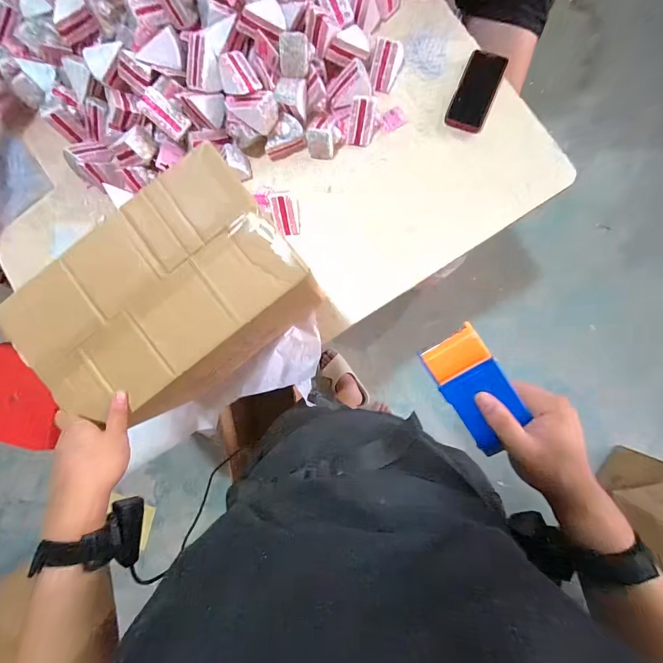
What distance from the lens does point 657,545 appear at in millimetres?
855

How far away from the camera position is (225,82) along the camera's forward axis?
71.1 cm

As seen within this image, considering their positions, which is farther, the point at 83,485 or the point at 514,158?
the point at 514,158

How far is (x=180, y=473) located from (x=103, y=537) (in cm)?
123.1

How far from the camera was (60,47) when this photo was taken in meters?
0.751

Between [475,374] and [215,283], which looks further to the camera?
[215,283]

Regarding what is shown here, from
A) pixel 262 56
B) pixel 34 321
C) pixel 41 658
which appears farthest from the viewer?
pixel 262 56

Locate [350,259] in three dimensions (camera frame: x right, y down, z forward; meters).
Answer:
(0.050, -0.187, 0.896)

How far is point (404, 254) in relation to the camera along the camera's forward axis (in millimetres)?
877

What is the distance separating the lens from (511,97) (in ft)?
2.378

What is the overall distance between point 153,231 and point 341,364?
1015 mm

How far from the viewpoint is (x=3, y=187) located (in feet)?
2.782

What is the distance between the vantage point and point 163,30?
67.0 centimetres

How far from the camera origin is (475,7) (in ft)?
2.887

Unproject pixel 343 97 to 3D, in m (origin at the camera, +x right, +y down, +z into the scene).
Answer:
(0.025, -0.506, 0.750)

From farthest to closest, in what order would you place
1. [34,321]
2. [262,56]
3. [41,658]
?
[262,56]
[34,321]
[41,658]

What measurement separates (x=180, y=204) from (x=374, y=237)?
1.731ft

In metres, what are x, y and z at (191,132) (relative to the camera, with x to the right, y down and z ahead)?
(-0.293, -0.418, 0.728)

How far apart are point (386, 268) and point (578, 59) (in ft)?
4.800

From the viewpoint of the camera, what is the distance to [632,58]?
1614 mm

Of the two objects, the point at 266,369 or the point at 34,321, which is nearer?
the point at 34,321

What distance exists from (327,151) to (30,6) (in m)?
0.660

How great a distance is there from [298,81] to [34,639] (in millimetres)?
889
